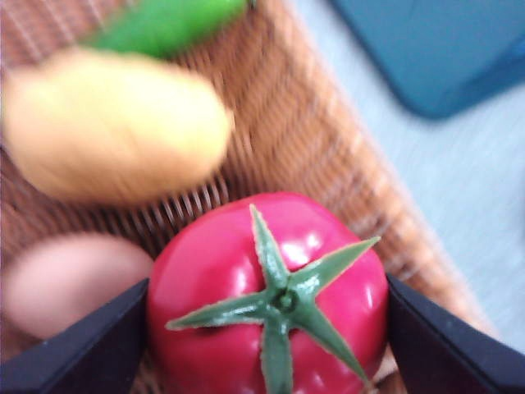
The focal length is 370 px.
Starting at the glossy red tomato located at (267,272) and applying the offset to the yellow-orange fruit located at (116,135) twice, on which side of the yellow-orange fruit located at (116,135) do you land, left or right? Left
Which side of centre, left or right, is the only one the yellow-orange fruit located at (116,135) is present in? Left
If the green pepper located at (165,25) slid straight toward the gripper, which way would it move across this image, right or left? Right
Suppose you skip the green pepper located at (165,25) except when it is farther from the camera than the glossy red tomato located at (267,272). Do you skip the green pepper located at (165,25)? No
Would pushing the green pepper located at (165,25) away from the glossy red tomato located at (267,272) send it rightward in this image? No
